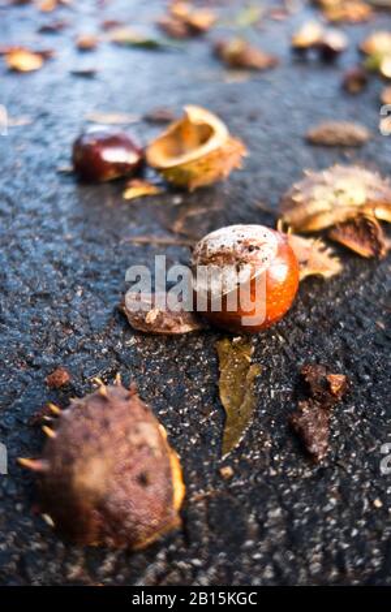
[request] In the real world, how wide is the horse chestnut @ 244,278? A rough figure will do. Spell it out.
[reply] three centimetres
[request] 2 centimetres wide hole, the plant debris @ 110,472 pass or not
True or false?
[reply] false
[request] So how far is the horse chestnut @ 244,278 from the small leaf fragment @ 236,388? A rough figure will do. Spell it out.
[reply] three centimetres
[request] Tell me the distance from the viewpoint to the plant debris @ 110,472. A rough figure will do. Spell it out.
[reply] twenty-four centimetres
